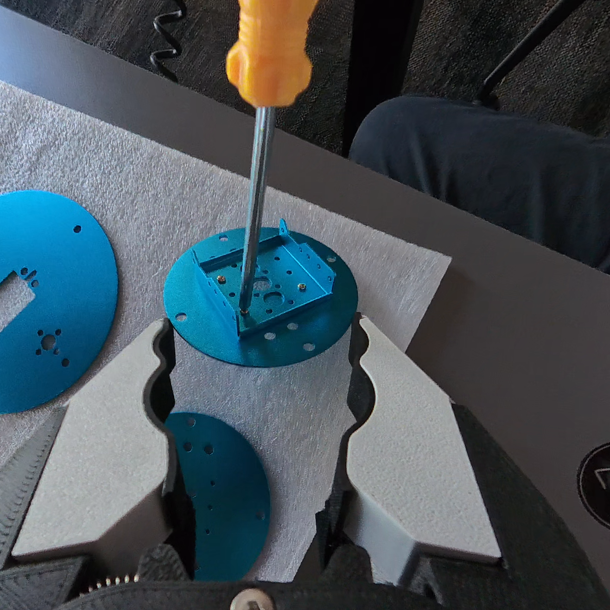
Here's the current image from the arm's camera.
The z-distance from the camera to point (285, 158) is 20.1 centimeters.
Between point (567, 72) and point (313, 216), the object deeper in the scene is point (567, 72).
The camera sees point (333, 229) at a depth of 18.8 centimeters.
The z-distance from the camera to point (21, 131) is 21.2 centimeters.
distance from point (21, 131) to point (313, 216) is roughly 17.7 centimeters
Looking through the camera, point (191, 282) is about 15.2 centimeters away.
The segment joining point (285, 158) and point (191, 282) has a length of 8.9 centimeters.
